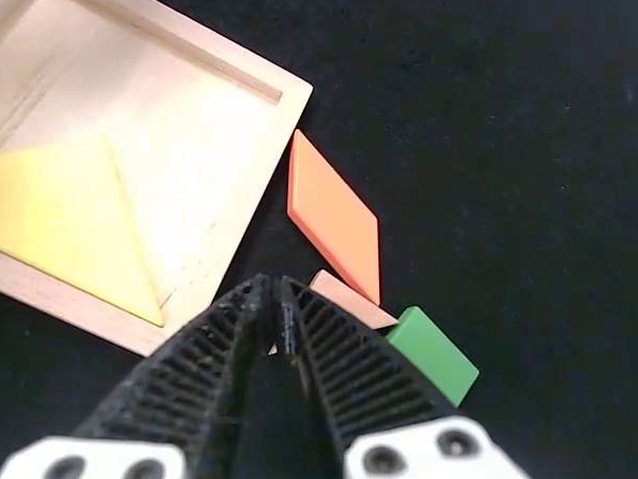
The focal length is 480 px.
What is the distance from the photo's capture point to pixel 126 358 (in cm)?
15.5

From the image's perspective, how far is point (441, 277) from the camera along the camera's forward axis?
19.9 cm

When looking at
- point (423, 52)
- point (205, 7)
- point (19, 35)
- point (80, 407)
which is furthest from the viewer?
point (423, 52)

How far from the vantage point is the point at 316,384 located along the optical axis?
96 mm

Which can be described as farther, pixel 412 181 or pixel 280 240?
pixel 412 181

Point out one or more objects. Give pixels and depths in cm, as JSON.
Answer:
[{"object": "orange parallelogram", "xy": [335, 217], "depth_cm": 18.5}]

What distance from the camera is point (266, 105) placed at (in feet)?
0.638

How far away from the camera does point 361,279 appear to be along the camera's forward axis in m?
0.180

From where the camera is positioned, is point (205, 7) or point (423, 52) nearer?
point (205, 7)

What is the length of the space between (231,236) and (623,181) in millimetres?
203

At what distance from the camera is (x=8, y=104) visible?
0.164m

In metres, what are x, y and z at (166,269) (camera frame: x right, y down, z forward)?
(-0.053, 0.010, 0.165)

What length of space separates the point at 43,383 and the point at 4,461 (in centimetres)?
2.3

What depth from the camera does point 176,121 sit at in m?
0.181

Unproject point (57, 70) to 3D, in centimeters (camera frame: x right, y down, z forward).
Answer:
(-9.5, -6.2, 17.3)

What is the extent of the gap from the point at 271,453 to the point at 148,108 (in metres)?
0.131

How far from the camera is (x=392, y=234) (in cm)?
19.8

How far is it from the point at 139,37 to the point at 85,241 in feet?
0.282
